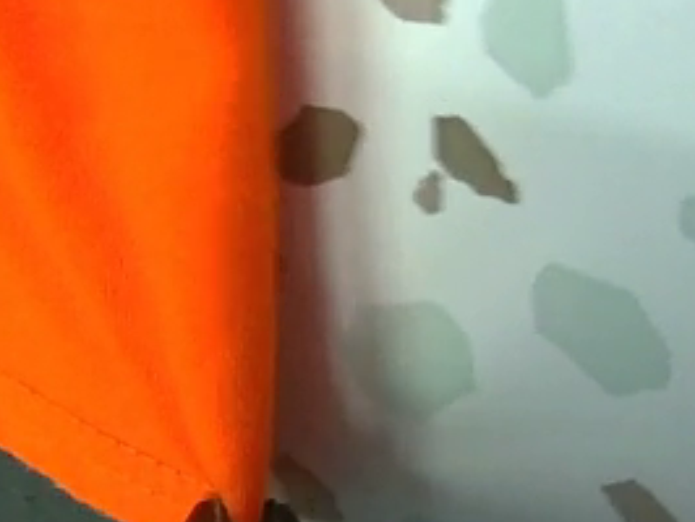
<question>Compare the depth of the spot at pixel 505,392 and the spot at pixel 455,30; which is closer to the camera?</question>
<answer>spot at pixel 455,30</answer>
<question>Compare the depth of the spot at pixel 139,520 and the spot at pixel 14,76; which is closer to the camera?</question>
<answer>spot at pixel 14,76</answer>
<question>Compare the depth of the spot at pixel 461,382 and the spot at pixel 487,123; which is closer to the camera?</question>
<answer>spot at pixel 487,123</answer>
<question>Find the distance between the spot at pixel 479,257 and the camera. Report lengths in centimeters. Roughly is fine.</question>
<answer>11</answer>
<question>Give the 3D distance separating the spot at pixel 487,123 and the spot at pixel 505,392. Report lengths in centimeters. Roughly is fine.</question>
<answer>3</answer>
